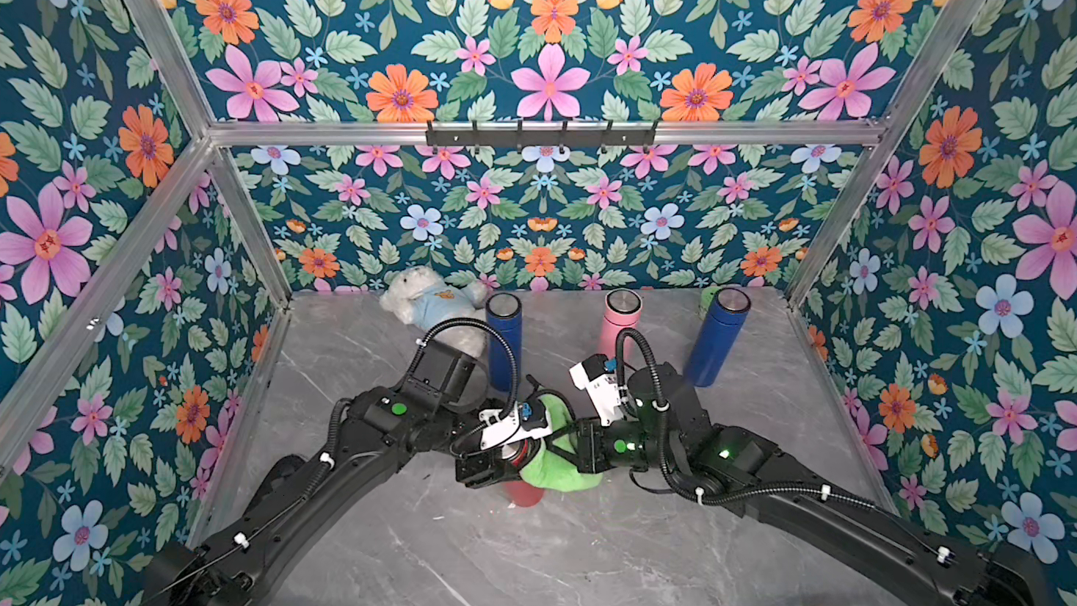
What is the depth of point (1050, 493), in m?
0.69
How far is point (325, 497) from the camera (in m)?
0.48
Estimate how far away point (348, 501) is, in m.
0.51
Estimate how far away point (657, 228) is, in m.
1.14
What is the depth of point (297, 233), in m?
1.14
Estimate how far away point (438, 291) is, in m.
1.11
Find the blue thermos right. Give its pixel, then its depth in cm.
(716, 336), 96.5 cm
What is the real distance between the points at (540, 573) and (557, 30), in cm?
84.7
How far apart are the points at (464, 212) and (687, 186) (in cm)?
44.8
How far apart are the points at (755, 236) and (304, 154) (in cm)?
92.6
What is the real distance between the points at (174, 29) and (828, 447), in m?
1.30
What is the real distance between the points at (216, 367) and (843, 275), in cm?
125.8
